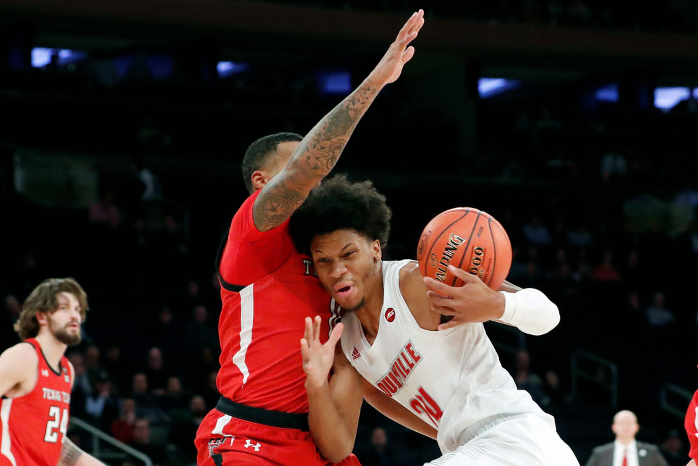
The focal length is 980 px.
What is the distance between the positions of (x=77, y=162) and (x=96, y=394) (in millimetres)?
6844

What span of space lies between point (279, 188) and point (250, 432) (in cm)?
102

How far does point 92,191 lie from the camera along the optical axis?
1573 cm

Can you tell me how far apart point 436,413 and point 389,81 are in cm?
142

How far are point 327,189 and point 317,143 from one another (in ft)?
1.35

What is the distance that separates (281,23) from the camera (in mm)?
17906

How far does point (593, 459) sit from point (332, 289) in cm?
660

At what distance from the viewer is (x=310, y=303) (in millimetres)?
4141

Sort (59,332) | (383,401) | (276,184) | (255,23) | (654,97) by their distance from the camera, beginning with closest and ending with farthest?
(276,184) → (383,401) → (59,332) → (255,23) → (654,97)

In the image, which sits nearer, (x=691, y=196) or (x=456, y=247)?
(x=456, y=247)

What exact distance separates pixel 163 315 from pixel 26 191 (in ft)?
12.7

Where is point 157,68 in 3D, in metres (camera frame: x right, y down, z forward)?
(-3.91, -3.36, 19.98)

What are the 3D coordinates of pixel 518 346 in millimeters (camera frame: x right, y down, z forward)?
(2552, 1707, 14734)

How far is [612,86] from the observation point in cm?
2222

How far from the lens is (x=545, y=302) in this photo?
159 inches

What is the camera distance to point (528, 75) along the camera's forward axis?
909 inches

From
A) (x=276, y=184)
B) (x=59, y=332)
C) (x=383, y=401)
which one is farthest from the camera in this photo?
(x=59, y=332)

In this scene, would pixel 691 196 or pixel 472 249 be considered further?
pixel 691 196

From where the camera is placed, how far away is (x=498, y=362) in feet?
13.7

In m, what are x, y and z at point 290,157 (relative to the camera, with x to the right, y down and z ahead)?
(-0.24, -0.31, 4.04)

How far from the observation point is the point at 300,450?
13.2 ft

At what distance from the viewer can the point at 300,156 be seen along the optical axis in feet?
12.4

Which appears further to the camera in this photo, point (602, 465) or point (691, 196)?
point (691, 196)
